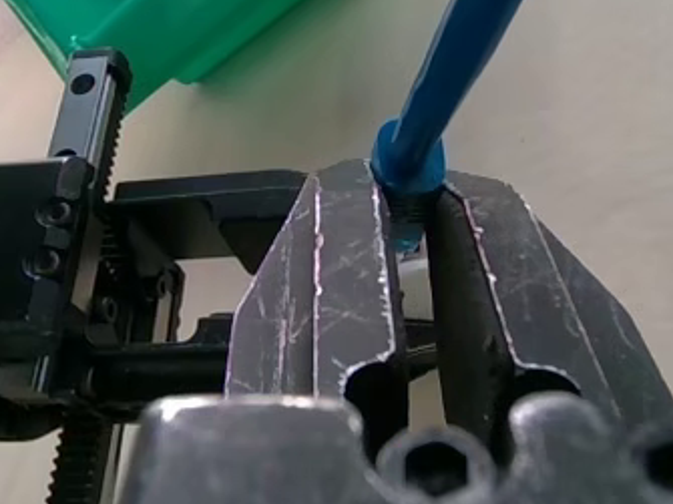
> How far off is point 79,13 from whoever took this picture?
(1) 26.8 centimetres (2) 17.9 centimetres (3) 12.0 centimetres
(1)
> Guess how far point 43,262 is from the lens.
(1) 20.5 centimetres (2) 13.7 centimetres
(2)
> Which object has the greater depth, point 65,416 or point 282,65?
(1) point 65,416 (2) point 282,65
(2)
